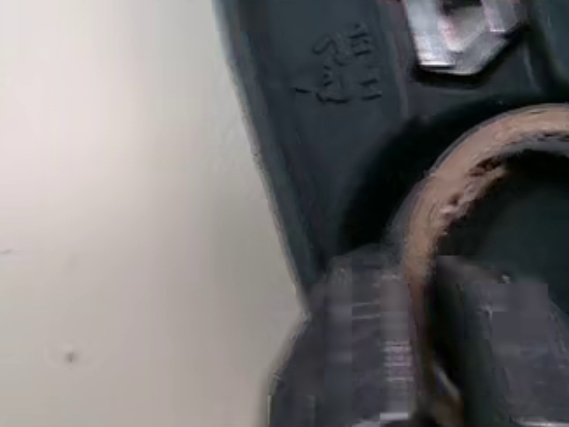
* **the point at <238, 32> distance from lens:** 113 millimeters
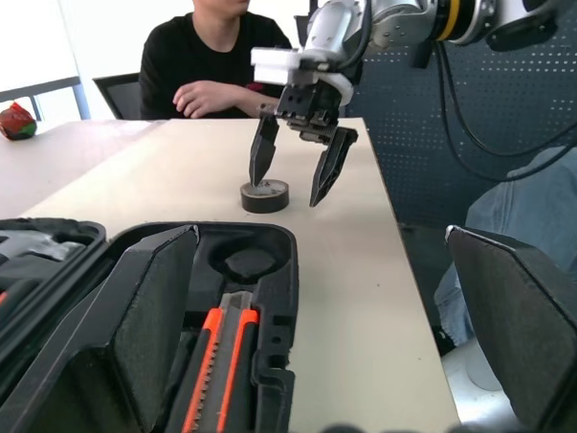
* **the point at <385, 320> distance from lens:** 231 millimeters
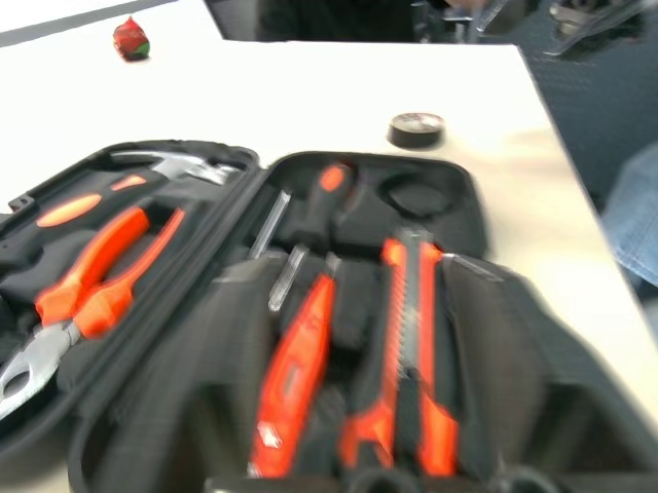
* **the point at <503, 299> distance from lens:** 73 millimeters
